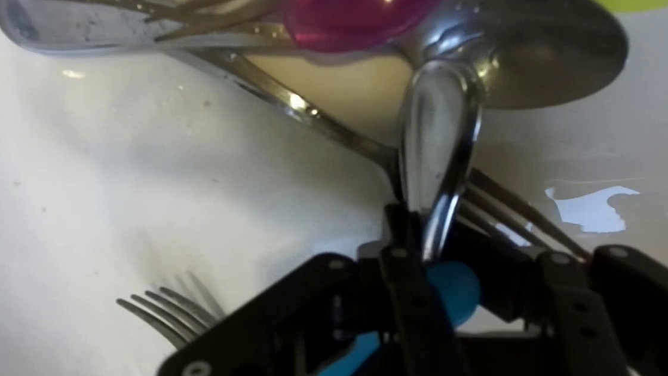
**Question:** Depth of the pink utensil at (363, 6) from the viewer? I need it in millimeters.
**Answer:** 129 mm

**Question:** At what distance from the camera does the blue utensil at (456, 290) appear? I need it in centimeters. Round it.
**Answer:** 13 cm

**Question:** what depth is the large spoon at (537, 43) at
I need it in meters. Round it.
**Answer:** 0.14 m

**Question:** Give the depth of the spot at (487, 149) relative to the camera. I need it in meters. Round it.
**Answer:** 0.16 m

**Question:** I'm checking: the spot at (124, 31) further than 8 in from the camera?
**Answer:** no

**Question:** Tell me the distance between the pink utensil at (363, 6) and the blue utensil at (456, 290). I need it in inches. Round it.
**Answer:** 3 in

